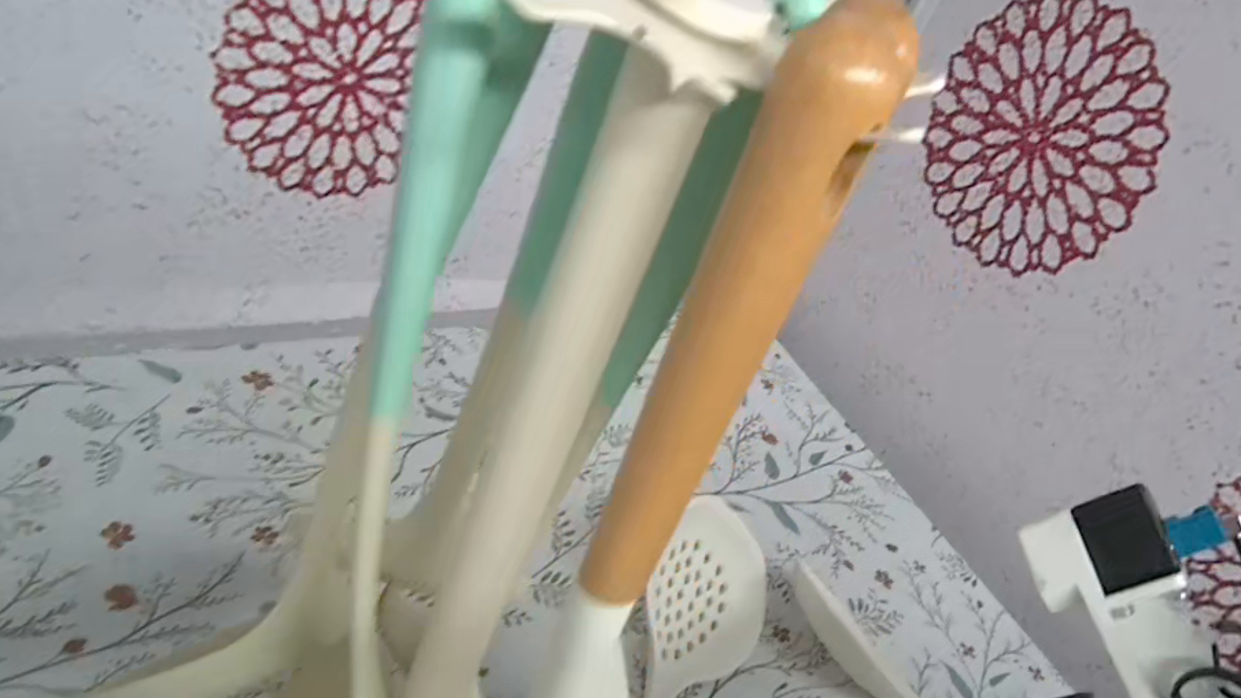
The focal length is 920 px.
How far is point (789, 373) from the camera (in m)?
0.874
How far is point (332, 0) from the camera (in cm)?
55.2
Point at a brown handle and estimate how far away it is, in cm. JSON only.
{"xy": [846, 66], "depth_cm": 14.2}
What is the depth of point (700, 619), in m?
0.600
